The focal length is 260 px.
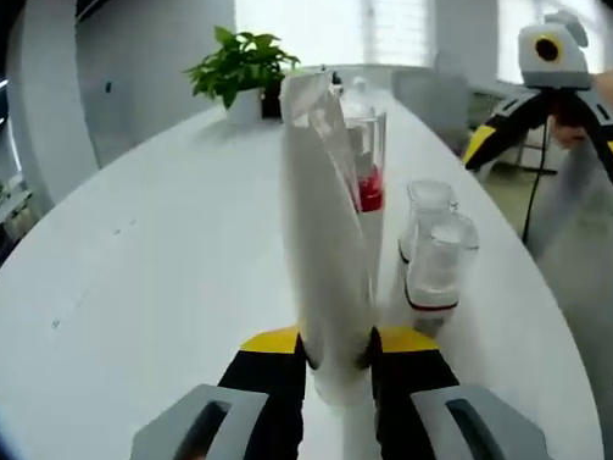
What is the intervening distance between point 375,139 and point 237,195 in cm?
33.0

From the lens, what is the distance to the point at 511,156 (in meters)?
1.958

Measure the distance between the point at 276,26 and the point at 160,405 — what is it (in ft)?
7.910

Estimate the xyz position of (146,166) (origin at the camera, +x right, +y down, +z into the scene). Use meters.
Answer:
(-0.479, -0.179, 0.644)

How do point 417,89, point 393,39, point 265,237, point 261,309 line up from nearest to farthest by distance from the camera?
point 261,309 < point 265,237 < point 417,89 < point 393,39

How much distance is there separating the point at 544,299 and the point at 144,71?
3050 mm

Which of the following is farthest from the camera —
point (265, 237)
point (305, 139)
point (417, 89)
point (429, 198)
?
point (417, 89)

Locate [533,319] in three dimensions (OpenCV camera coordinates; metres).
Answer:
(0.210, 0.089, 0.162)

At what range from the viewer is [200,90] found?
0.750m

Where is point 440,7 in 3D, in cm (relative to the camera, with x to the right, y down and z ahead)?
(107.1, -185.7, 132.8)

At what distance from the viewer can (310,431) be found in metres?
0.136

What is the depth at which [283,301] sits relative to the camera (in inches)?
9.19

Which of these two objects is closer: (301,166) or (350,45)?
(301,166)

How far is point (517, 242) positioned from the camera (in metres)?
0.246

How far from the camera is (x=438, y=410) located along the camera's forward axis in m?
0.047

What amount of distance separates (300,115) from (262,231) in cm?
26.9

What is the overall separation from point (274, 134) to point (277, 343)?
2.233ft

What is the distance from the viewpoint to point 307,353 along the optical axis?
95 millimetres

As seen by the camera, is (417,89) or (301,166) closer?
(301,166)

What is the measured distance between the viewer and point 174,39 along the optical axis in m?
1.709

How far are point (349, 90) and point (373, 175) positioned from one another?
1.549m

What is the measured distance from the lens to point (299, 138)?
0.063 meters
